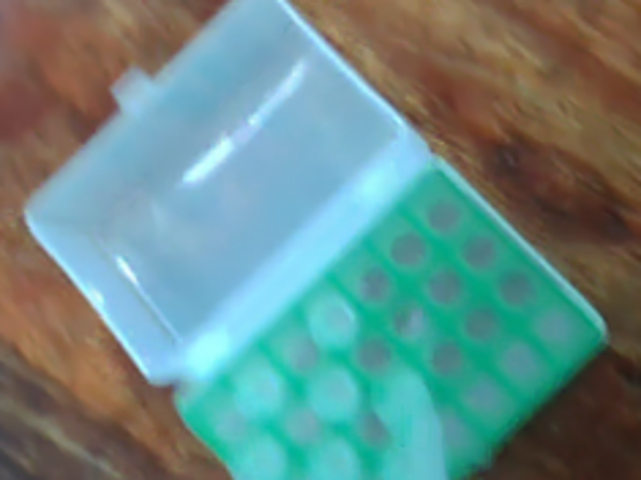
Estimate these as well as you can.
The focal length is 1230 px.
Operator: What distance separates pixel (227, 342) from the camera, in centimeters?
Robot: 42.3 cm
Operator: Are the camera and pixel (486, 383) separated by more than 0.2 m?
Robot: Yes
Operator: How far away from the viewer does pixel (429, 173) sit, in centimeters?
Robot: 41.0 cm
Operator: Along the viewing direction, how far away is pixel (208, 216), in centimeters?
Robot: 55.3 cm
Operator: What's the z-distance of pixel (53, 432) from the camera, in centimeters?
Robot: 56.7 cm
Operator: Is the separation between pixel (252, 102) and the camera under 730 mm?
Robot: Yes
